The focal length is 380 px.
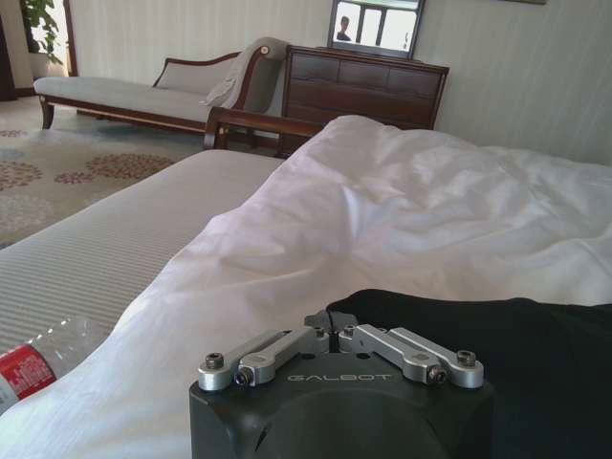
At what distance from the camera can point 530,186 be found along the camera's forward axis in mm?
788

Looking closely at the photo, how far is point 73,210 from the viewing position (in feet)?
5.94

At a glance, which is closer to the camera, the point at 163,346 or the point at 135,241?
the point at 163,346

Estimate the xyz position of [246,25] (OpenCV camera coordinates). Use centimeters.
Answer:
(-49.4, -171.7, 305.5)

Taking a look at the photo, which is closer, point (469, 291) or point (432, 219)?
point (469, 291)

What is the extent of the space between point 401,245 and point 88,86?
10.261 feet

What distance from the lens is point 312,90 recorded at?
8.945 ft

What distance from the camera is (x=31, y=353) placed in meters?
0.37

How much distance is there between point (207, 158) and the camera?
1.32 metres

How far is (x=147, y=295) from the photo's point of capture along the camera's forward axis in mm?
277

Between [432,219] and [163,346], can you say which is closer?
[163,346]

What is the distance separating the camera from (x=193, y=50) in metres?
3.20

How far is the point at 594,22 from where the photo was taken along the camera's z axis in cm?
266.9

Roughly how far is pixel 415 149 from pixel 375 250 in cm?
60.6

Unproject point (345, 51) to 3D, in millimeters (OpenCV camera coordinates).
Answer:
(287, -1360, 2763)

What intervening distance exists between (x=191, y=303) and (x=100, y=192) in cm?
208.3

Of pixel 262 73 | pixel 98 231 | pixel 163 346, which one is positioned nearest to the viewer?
pixel 163 346

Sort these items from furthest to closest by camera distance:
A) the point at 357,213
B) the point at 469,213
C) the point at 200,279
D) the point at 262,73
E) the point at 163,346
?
the point at 262,73 → the point at 469,213 → the point at 357,213 → the point at 200,279 → the point at 163,346

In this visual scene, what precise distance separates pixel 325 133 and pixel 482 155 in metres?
0.43

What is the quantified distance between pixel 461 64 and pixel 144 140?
258.1 cm

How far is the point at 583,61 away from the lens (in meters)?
2.77

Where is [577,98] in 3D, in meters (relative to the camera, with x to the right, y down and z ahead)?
(2.081, -1.051, 2.868)

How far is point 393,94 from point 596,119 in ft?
5.44
